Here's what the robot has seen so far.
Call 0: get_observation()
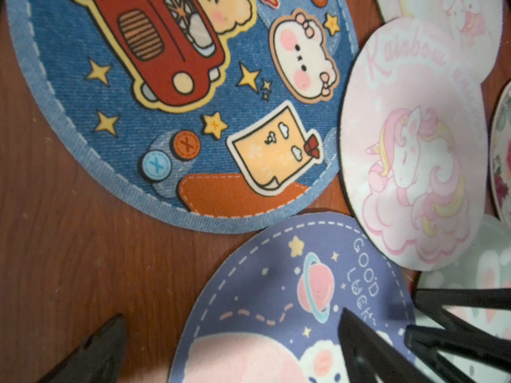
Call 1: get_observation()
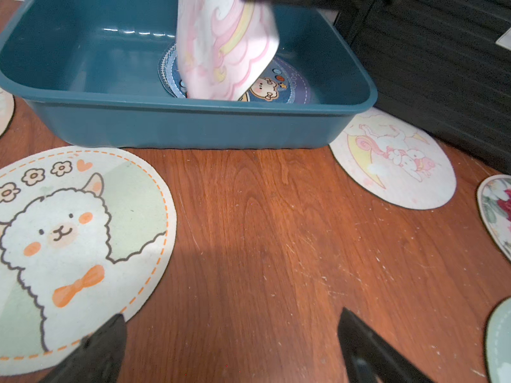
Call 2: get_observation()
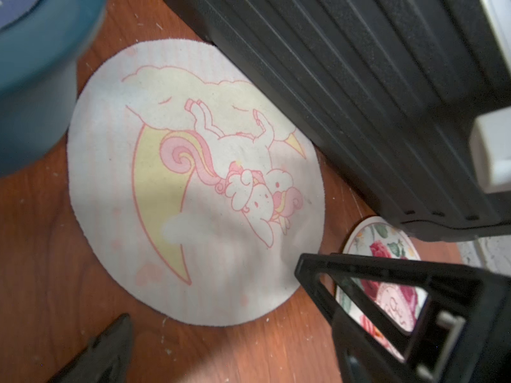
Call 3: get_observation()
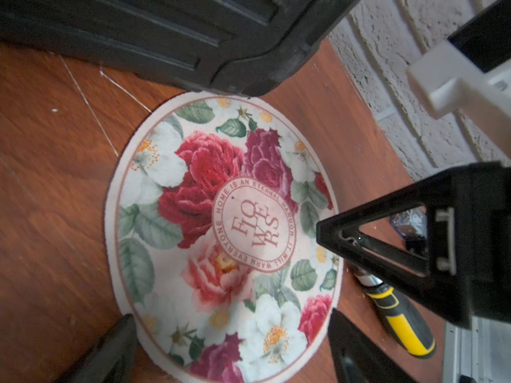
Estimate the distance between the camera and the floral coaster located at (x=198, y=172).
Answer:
12.9 cm
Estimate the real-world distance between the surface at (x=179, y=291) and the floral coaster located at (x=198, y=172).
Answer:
6.4 cm
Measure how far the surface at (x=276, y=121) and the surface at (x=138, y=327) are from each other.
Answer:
16.1 cm
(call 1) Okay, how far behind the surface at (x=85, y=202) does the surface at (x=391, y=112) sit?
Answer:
17.6 cm
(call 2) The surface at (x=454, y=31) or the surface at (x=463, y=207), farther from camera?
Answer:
the surface at (x=463, y=207)
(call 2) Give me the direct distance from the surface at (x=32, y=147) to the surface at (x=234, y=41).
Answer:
12.5 cm
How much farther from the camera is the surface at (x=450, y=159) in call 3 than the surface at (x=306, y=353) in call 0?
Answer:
25.1 cm
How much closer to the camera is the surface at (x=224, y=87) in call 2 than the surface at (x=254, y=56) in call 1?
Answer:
4.5 cm
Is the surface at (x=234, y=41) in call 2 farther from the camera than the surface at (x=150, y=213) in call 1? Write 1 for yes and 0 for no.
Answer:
0
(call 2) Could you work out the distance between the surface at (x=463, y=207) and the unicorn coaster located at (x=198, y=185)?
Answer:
20.4 cm
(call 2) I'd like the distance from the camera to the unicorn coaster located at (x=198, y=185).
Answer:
12.8 cm
